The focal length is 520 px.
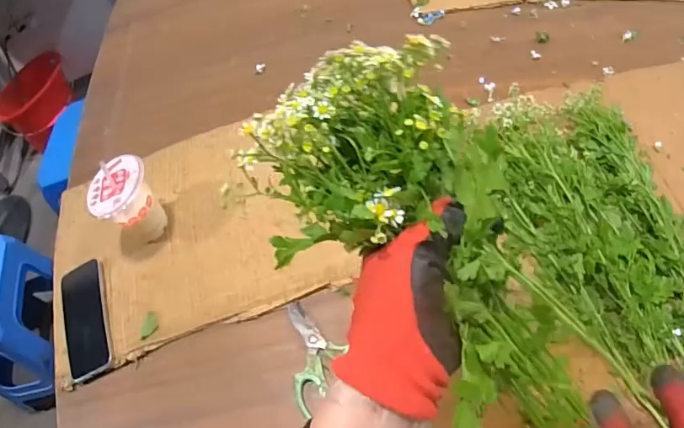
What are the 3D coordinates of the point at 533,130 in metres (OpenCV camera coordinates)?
(0.237, -0.113, 0.628)

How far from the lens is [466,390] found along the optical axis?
276 millimetres

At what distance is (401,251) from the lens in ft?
0.95

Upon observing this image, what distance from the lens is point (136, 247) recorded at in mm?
685

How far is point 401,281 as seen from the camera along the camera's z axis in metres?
0.28

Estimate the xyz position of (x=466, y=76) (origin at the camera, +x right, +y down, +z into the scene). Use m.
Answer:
(0.180, -0.217, 0.771)

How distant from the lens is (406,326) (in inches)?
10.74

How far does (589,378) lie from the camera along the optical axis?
51.4 cm

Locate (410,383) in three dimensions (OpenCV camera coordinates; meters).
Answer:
(0.036, 0.092, 0.270)

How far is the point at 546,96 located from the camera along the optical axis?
0.73 m

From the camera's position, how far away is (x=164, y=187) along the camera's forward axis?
735 mm

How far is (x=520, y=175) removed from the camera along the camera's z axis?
2.063 ft
